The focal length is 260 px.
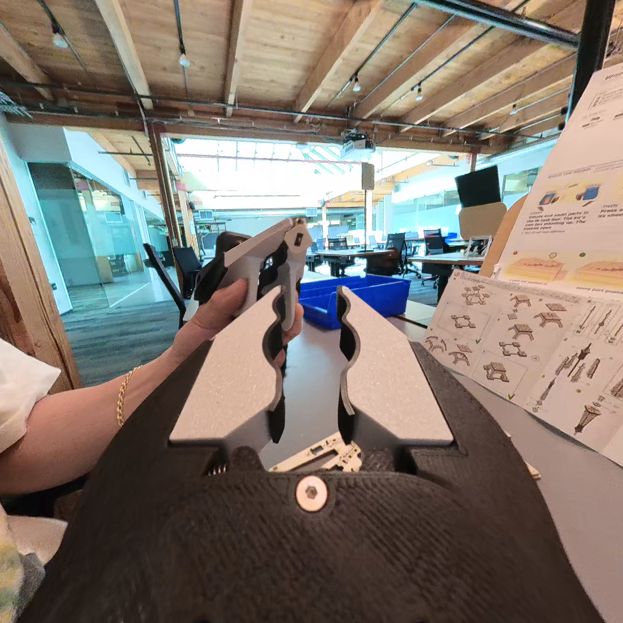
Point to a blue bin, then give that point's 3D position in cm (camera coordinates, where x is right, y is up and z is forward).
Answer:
(380,300), at (19.5, 3.0, 73.6)

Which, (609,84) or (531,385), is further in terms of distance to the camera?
(609,84)

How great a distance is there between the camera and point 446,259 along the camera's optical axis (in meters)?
2.145

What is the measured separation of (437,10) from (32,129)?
18.439 ft

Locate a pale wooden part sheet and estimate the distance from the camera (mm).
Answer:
(323,455), 289 mm

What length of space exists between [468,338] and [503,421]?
14.6cm

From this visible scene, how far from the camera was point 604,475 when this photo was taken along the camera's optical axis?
0.809 ft

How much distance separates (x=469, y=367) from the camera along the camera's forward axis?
1.397 feet

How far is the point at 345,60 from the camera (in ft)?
12.278

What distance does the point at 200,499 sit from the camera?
49 mm

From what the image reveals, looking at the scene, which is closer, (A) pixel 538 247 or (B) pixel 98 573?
(B) pixel 98 573

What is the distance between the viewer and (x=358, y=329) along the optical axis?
9.9 cm

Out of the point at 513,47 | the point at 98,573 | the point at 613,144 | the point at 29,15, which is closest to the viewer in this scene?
the point at 98,573

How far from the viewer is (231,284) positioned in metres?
0.198

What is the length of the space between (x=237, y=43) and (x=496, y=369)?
4.241 meters

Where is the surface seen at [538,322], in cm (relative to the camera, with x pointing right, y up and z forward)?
(31.5, -1.5, 36.3)

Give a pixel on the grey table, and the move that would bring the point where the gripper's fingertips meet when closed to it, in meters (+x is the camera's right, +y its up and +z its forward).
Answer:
(313,364), offset (0.004, -0.117, 0.354)

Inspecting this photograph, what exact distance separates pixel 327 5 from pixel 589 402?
4351mm

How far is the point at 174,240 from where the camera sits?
4.885 m

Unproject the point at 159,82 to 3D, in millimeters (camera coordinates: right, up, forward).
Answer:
(-2270, 3418, 3903)
